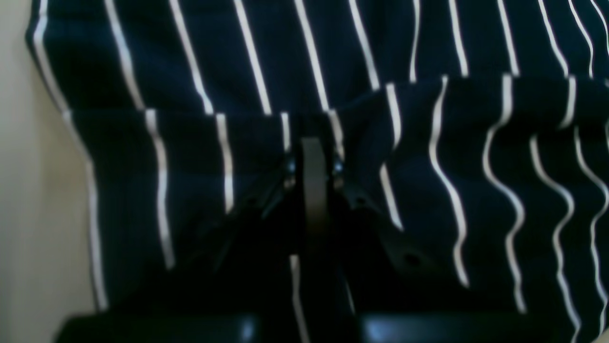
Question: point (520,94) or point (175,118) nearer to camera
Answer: point (175,118)

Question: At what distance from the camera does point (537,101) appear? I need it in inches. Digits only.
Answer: 5.1

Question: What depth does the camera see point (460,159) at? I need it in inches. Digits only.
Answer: 5.4

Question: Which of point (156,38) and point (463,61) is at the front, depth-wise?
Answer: point (156,38)

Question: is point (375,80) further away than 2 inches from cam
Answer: Yes.

